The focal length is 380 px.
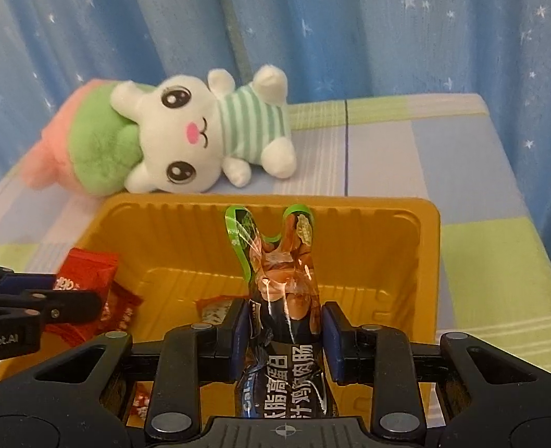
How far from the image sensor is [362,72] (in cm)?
53.4

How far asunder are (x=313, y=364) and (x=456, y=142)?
1.101 ft

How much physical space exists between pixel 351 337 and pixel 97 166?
14.35 inches

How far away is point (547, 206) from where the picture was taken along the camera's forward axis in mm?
672

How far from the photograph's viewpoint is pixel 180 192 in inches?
15.62

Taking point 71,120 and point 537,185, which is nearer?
point 71,120

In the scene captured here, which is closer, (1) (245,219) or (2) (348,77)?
(1) (245,219)

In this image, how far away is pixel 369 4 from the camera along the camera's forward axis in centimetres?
44.5

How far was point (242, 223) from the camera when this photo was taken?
0.516 ft

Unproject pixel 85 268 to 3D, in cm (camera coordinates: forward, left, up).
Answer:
(22.6, 12.1, -2.8)

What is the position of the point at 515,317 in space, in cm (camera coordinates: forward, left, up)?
(22.8, -16.5, -6.5)

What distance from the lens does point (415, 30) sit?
17.40 inches

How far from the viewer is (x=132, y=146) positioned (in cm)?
38.9

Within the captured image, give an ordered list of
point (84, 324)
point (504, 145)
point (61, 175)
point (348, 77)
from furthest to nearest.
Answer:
point (504, 145) → point (348, 77) → point (61, 175) → point (84, 324)

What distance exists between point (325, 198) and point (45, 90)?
2.114ft

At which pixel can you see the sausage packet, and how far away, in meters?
[286,288], 0.136 meters

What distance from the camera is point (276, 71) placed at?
1.183 ft

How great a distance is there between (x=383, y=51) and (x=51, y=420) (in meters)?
0.54
